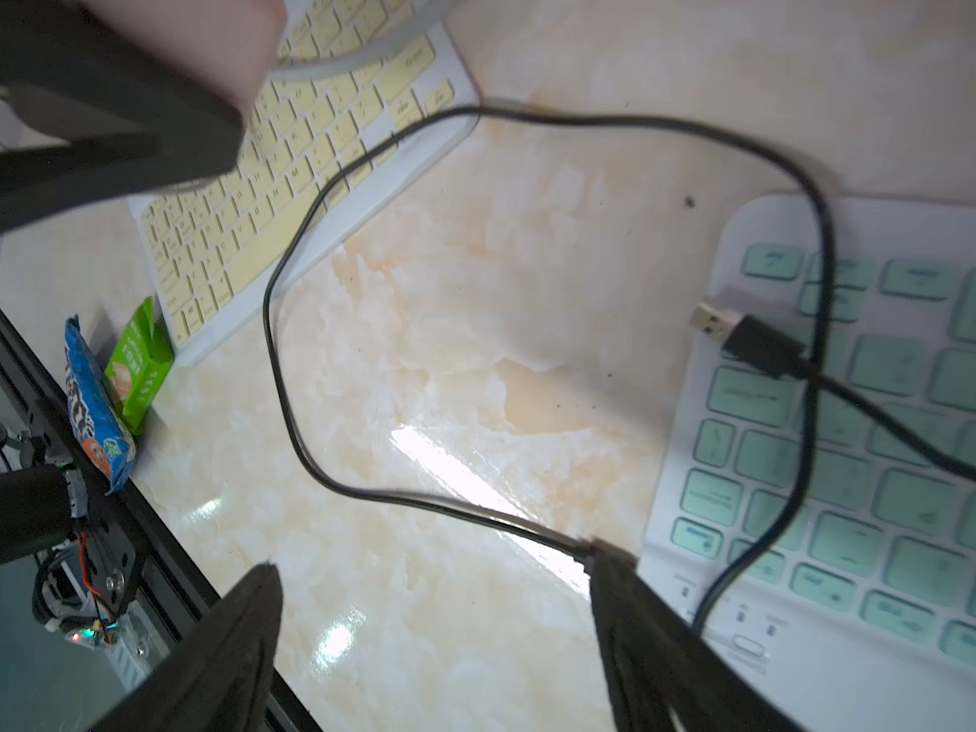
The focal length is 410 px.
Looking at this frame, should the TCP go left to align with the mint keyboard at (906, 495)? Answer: no
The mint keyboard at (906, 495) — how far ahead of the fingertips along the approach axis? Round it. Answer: 1 in
